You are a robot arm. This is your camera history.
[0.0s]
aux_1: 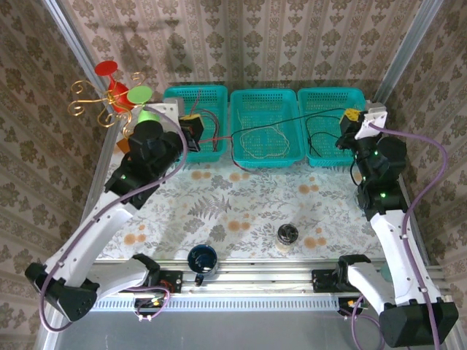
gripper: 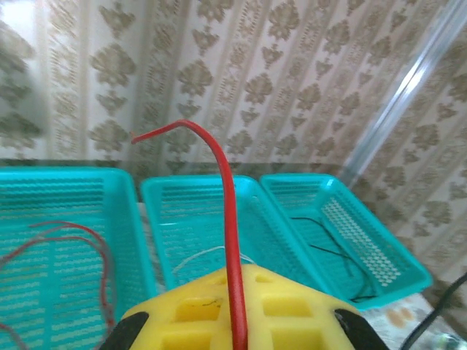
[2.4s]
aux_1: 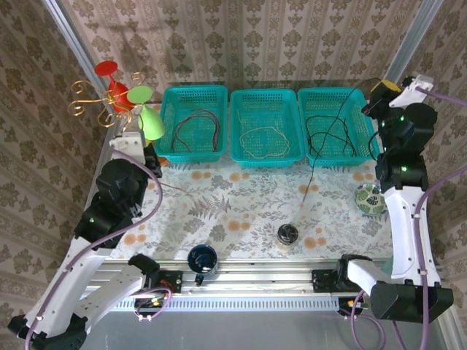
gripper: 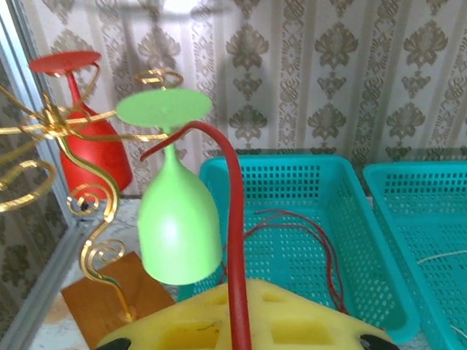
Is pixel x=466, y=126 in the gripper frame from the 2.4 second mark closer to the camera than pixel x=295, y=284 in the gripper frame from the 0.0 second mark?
no
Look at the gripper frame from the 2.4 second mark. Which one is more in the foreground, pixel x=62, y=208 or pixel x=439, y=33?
pixel x=439, y=33
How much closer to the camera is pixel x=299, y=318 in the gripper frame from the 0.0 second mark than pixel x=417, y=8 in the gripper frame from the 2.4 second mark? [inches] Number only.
17.9
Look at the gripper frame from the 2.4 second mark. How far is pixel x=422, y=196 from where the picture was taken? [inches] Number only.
24.6
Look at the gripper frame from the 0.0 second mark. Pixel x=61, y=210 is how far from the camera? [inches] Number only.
21.1
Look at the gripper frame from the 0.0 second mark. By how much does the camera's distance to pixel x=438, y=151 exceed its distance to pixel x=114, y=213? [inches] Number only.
6.0
